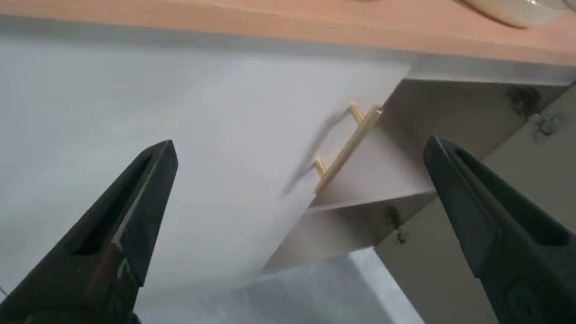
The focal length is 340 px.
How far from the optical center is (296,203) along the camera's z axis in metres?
0.485

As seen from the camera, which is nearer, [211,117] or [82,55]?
[82,55]

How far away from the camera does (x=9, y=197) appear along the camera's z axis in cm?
23.1

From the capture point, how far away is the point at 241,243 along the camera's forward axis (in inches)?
20.76

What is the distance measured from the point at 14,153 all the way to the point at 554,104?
2.274ft

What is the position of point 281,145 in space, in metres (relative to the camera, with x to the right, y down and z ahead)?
(-0.006, -0.016, 0.333)

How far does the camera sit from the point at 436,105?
0.742 metres

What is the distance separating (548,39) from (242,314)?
0.797 m

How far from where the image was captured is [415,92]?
2.586 feet

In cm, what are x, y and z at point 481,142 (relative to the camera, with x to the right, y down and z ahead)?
(37.3, -3.8, 66.0)

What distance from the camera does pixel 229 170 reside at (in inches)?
12.99

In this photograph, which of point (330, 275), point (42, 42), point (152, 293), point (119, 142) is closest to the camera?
point (42, 42)

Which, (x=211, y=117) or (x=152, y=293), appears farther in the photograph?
(x=152, y=293)

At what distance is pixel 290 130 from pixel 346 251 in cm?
66.4

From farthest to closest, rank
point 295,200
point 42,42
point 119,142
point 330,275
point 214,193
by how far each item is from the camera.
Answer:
point 330,275
point 295,200
point 214,193
point 119,142
point 42,42

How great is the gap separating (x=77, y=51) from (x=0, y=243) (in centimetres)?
20.4

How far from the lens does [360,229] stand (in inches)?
37.51

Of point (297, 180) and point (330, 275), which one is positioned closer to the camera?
point (297, 180)

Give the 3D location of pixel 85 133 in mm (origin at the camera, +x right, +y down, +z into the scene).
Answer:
(-133, -19, 217)

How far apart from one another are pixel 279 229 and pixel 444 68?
0.336 m

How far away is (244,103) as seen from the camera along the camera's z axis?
25.9cm

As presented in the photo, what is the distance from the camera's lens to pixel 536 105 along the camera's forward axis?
1.869 feet

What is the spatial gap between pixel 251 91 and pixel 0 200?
0.194m
